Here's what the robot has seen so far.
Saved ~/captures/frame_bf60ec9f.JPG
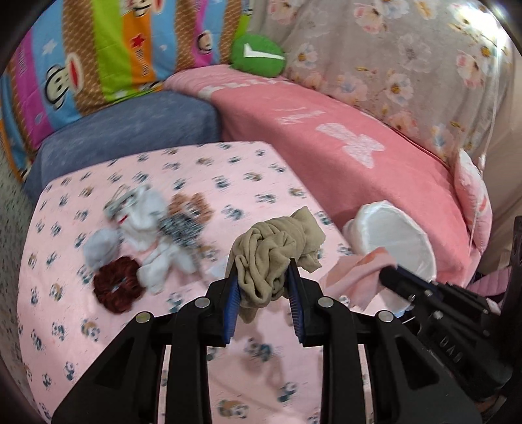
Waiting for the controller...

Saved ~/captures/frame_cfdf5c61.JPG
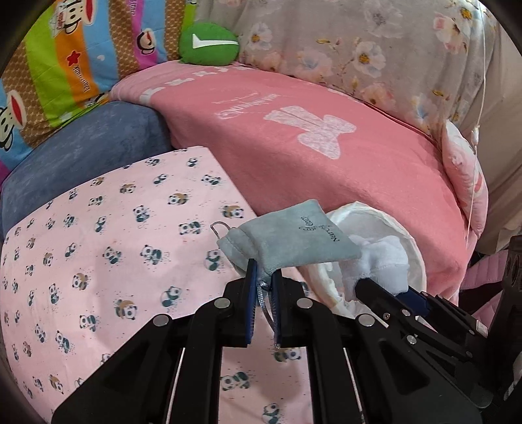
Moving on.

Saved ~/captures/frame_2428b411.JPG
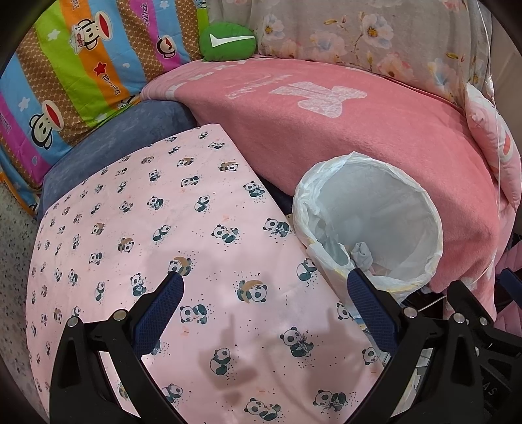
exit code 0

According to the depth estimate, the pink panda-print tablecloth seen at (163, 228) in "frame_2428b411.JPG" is 274mm from the camera.
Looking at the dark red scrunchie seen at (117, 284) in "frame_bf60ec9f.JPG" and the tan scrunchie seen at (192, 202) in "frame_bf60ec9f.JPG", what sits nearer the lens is the dark red scrunchie.
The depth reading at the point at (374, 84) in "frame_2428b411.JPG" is 552mm.
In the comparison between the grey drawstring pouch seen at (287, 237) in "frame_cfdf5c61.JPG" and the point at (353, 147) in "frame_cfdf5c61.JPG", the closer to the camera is the grey drawstring pouch seen at (287, 237) in "frame_cfdf5c61.JPG".
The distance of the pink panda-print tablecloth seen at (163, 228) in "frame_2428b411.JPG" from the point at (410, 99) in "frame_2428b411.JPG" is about 814mm.
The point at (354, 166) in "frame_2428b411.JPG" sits 331mm from the camera.
